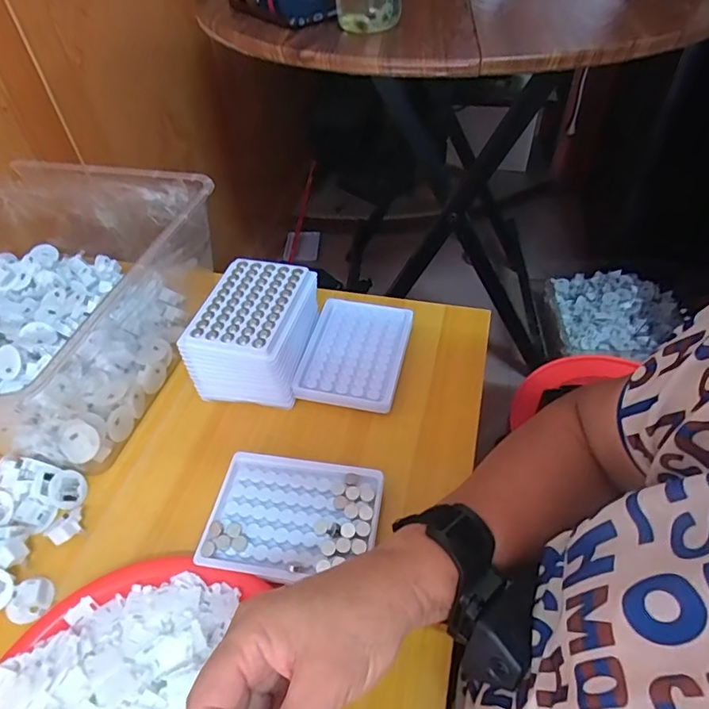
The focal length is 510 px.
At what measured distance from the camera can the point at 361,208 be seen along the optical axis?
1.491m

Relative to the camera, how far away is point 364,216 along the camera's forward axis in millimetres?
1463

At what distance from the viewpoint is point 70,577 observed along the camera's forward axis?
0.400m

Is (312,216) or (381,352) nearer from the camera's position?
(381,352)

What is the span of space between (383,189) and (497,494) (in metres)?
1.324

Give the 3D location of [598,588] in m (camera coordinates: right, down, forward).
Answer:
(0.106, 0.101, 0.220)

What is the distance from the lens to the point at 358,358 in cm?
51.5

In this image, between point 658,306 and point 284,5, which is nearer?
point 284,5

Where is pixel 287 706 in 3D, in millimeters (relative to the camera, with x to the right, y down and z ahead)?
(-30, 159, 229)

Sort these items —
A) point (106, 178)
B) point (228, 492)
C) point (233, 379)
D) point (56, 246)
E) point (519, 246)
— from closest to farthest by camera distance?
point (228, 492) → point (233, 379) → point (106, 178) → point (56, 246) → point (519, 246)

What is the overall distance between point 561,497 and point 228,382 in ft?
1.002

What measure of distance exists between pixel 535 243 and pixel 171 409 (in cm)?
109.1

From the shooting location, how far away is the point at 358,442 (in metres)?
0.473

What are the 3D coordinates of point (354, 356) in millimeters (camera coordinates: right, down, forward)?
(0, 2, 517)

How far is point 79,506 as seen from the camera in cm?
43.2

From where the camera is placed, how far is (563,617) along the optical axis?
23.2cm

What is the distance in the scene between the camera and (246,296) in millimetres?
495

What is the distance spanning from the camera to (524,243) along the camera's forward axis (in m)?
1.296

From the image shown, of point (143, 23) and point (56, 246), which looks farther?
point (143, 23)

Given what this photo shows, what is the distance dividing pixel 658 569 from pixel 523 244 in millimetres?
1195

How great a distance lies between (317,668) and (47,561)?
11.32 inches

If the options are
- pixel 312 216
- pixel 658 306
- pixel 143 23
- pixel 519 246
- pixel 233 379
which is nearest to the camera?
pixel 233 379

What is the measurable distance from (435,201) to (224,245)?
619 mm
